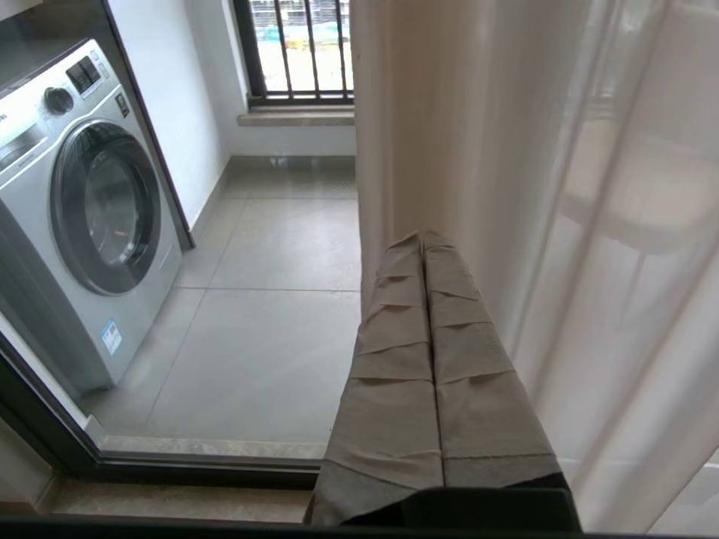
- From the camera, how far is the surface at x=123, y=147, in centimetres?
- Roughly 135.1 centimetres.
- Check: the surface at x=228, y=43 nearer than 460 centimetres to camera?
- Yes.
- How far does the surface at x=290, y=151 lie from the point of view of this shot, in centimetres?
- Roughly 210.7 centimetres.
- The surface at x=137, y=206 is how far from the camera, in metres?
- Roughly 1.436 metres.
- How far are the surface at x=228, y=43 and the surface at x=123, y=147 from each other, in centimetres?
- Roughly 72.6 centimetres.
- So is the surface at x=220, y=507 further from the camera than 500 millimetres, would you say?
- Yes.
